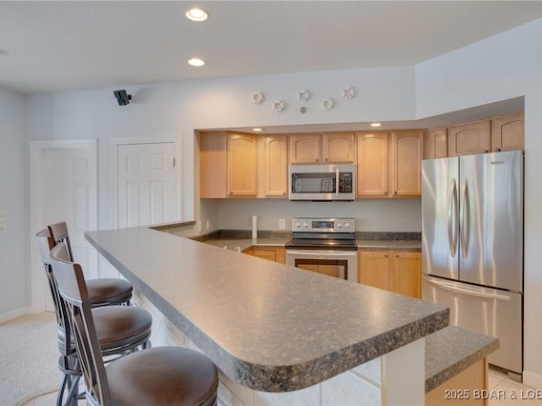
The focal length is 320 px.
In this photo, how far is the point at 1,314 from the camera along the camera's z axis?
375 centimetres

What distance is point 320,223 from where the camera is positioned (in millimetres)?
4166

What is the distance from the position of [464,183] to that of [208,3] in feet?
8.14

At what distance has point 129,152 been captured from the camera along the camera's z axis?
3.86m

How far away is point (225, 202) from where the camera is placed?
4483mm

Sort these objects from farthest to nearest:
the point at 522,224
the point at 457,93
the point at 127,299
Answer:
the point at 457,93, the point at 522,224, the point at 127,299

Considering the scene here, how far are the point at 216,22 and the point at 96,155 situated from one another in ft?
7.95

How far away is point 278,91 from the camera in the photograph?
140 inches

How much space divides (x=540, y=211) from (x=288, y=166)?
2466 mm

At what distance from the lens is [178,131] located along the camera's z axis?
376cm

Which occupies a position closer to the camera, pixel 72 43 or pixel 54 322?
pixel 72 43

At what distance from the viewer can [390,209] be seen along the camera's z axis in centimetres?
411

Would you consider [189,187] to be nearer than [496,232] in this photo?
No

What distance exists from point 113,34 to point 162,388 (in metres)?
2.70

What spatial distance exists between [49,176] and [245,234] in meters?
2.60

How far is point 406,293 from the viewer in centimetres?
351

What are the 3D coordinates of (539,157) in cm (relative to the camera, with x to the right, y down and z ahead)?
(201, -34, 236)

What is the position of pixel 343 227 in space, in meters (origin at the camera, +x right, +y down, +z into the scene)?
(0.93, 0.31, 4.12)

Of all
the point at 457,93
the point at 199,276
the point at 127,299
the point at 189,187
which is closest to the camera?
the point at 199,276

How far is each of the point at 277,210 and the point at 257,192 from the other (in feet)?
1.56

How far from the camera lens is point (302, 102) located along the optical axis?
3.49m

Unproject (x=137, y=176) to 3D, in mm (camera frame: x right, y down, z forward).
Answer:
(-1590, -314, 3851)

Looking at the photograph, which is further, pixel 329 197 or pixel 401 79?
pixel 329 197
